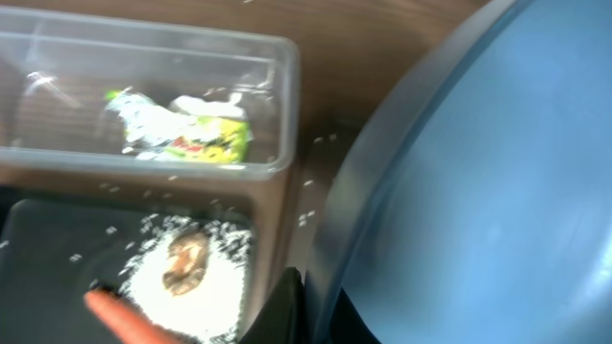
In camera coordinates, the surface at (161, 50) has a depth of 32 cm.
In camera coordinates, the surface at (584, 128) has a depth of 13 cm.
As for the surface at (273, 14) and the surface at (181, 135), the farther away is the surface at (273, 14).
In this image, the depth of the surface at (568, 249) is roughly 15 cm.
